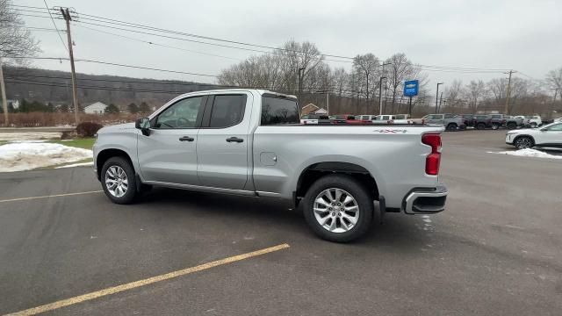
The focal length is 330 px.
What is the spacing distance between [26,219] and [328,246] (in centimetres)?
452

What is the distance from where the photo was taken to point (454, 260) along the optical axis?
12.2 feet

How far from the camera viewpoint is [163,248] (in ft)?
12.8

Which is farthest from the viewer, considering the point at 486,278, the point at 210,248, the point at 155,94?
the point at 155,94

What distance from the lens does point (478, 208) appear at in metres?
5.86

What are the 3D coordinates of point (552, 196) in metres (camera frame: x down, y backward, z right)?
(0.80, -6.88, 5.69)

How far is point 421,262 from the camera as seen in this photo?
3.63 m

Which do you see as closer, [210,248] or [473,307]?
[473,307]

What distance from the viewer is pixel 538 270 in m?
3.46

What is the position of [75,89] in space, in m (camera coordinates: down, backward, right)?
(-5.89, -28.08, -17.51)

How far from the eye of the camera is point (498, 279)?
327cm

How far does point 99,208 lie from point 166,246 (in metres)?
2.29

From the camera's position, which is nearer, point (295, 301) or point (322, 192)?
point (295, 301)

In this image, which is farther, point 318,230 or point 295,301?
point 318,230

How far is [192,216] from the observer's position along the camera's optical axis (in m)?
5.14

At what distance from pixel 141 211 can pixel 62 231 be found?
1.18 meters

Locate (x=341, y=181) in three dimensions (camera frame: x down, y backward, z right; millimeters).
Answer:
(284, -4008, 733)

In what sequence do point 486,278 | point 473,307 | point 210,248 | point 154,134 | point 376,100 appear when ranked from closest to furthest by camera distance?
point 473,307
point 486,278
point 210,248
point 154,134
point 376,100

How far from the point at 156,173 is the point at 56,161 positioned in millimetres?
7982

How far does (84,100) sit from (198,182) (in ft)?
282

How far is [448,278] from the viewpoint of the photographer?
3279 mm

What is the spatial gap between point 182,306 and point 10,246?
2663 mm

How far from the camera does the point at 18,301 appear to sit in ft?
9.08
